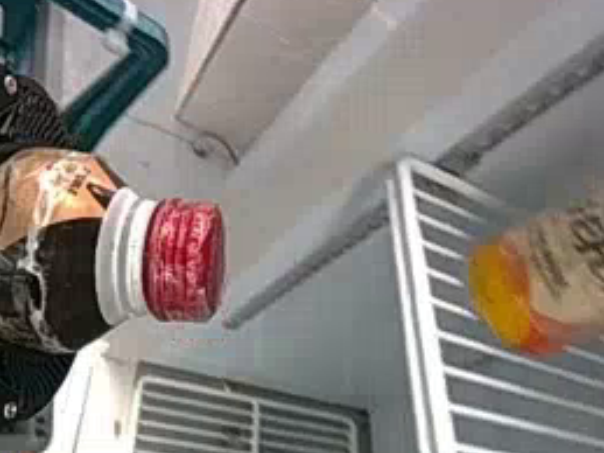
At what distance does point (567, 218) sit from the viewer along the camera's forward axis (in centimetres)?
23.5

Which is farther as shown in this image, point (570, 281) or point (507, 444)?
point (507, 444)

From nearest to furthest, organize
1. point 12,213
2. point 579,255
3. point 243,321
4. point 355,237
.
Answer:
point 12,213
point 579,255
point 355,237
point 243,321

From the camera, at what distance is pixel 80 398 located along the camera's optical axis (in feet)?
1.84

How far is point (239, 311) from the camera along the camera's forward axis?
49.8 cm

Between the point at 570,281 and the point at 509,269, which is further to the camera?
the point at 509,269

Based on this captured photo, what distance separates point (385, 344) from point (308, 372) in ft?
0.41

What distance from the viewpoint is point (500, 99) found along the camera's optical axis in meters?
0.28

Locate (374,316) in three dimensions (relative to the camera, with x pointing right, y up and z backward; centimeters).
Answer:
(6.8, -8.8, -50.3)

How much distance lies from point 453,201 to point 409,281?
8.3 cm

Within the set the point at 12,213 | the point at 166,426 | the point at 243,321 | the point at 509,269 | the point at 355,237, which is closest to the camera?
the point at 12,213

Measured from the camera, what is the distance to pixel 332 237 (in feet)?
1.27

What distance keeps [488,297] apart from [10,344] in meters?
0.22

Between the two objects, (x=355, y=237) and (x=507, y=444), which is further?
(x=355, y=237)

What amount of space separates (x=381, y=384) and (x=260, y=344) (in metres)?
0.21

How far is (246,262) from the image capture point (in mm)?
417

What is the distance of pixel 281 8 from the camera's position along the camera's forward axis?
42.09 inches

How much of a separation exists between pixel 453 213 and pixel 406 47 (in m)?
0.10

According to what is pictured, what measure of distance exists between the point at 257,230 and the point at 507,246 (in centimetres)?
17.8

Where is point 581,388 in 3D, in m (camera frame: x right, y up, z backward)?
(0.158, -0.093, -0.306)

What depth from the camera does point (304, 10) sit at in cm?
107.2

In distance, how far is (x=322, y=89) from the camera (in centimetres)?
29.6

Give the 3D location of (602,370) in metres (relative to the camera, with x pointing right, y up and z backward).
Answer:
(0.179, -0.087, -0.324)
